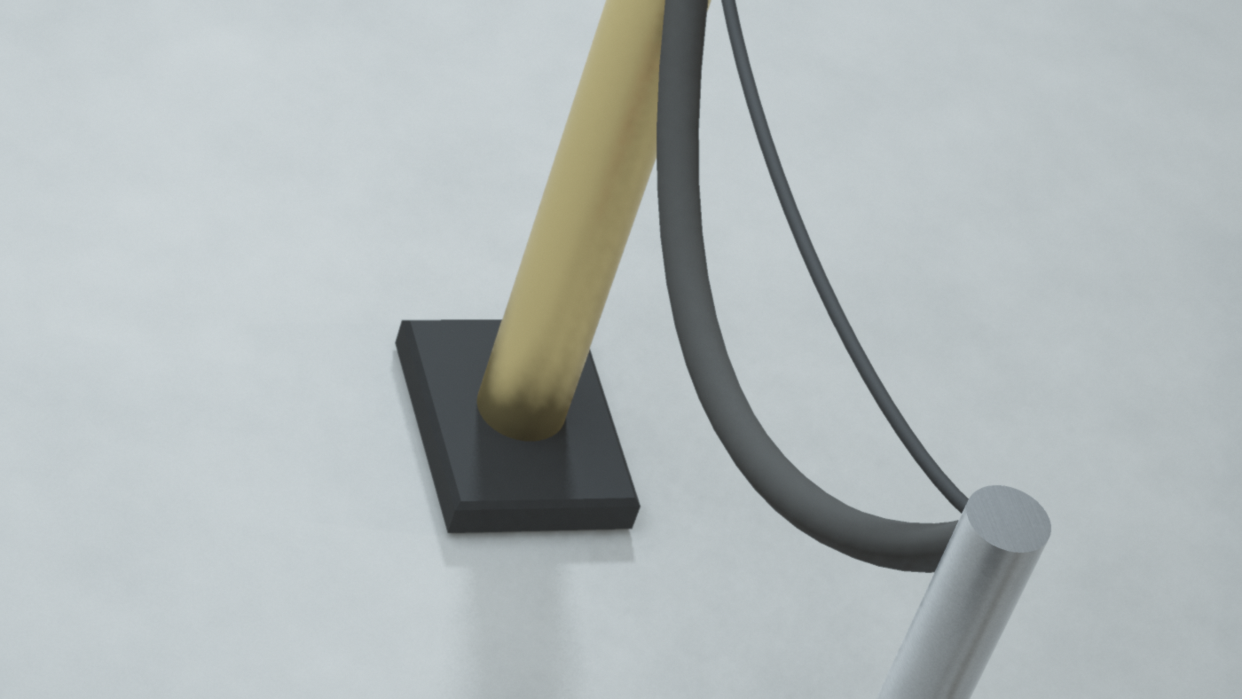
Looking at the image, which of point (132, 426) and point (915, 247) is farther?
point (915, 247)

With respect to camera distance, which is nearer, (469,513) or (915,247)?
(469,513)

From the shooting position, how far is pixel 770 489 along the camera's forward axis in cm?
103.6

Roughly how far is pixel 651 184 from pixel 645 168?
202mm

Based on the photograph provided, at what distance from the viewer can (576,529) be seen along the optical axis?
1237mm

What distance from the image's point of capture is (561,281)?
3.907 feet

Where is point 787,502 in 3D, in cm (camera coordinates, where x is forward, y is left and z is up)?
(102.5, -4.4, -4.0)

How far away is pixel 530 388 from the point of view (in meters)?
1.224

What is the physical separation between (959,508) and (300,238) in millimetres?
421

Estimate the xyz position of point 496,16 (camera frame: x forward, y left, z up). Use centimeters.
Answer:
(140.7, 4.5, 12.1)

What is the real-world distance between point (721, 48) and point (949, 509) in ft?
0.743

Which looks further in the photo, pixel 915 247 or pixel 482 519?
pixel 915 247

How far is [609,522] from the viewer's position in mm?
1238

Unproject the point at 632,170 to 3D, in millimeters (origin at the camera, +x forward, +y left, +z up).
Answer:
(1160, -4, 53)

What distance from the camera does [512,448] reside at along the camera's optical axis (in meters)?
1.237

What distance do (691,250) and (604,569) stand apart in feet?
0.528

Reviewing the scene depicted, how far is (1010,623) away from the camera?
1.259 metres

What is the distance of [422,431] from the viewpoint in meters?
1.247

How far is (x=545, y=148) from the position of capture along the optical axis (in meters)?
1.364

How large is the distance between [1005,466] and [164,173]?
0.301 metres

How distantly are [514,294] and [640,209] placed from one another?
15.2 cm
